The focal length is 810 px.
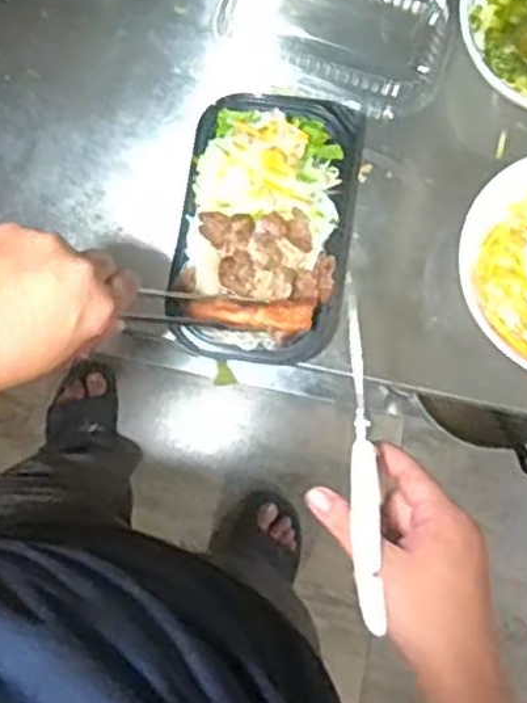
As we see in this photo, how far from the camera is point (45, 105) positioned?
712mm

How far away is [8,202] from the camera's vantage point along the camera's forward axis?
70.1cm

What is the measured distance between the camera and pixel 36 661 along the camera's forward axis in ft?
1.167

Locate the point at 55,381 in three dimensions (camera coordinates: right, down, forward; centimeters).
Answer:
(-38.7, 4.5, 154.1)

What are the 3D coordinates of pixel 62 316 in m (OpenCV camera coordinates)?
(-0.111, -0.022, 0.451)

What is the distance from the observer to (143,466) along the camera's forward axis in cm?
156.1

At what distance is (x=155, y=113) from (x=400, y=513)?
1.316 ft

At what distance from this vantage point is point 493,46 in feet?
2.244

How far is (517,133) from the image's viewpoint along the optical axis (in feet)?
2.339

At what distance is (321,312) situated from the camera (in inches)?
26.08

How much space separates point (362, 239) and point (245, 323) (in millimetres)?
146

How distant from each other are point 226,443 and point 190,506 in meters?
0.129

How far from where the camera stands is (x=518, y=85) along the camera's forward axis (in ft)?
2.239

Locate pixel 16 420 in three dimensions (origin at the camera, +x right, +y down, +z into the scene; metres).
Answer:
(-0.449, 0.114, 1.514)

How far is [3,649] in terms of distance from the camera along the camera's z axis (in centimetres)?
35.4
